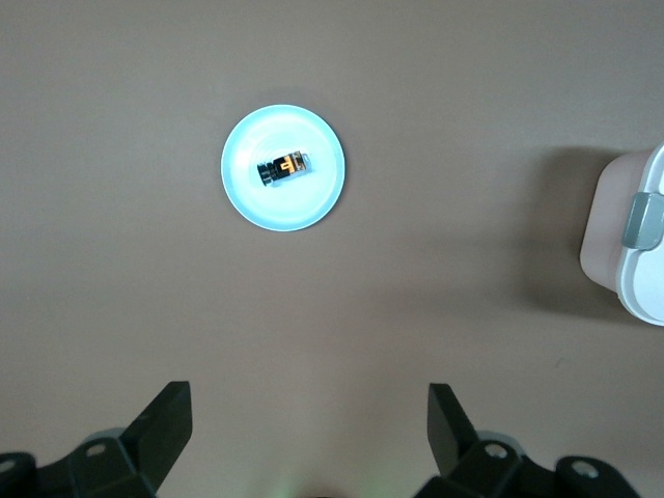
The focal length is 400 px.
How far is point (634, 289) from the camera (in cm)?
46.8
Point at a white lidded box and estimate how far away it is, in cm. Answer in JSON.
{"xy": [623, 240], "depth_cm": 47.2}
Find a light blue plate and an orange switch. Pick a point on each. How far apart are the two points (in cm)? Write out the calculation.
Light blue plate: pixel (310, 206), depth ≈ 61.5 cm
Orange switch: pixel (284, 167), depth ≈ 57.5 cm
Offset in the image plane ≈ 6.2 cm
Depth offset = 61.5 - 57.5 = 4.0 cm
Straight-line distance = √(offset in the image plane² + depth offset²) = √(6.2² + 4.0²) = 7.4 cm
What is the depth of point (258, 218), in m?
0.618
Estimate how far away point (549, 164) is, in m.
0.597
